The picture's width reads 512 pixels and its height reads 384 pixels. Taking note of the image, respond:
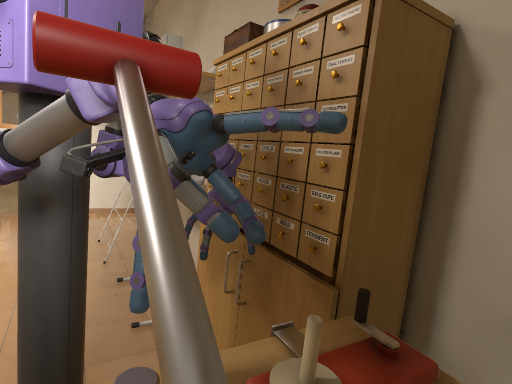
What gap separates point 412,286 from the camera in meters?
0.854

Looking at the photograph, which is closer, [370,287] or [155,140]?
[155,140]

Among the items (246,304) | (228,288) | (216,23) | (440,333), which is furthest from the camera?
(216,23)

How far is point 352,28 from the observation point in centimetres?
67.8

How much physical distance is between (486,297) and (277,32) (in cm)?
87.9

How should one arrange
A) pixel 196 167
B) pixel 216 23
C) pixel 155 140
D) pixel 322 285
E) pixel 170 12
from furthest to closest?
1. pixel 170 12
2. pixel 216 23
3. pixel 322 285
4. pixel 196 167
5. pixel 155 140

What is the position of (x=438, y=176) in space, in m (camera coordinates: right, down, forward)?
(0.476, -0.040, 0.800)

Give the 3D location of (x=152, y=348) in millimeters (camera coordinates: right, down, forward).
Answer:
(-524, 793, 1553)

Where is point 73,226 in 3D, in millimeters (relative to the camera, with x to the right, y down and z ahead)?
(-441, 83, 741)

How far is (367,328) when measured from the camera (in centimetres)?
42.2

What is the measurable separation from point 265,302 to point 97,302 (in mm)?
1472

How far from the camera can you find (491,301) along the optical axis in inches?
27.33

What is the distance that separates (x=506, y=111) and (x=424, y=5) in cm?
29.9

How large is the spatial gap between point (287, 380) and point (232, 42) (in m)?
1.224

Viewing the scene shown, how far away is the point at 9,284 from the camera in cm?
203.9

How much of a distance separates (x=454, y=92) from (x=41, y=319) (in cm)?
115.3

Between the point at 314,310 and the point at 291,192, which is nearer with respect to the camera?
the point at 314,310

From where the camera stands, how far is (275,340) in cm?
45.6

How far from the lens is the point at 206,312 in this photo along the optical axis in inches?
2.60

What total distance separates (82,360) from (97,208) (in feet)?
12.160

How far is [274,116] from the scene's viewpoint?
321 mm

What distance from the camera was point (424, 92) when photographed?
74.9cm

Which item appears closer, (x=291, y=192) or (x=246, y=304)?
(x=291, y=192)
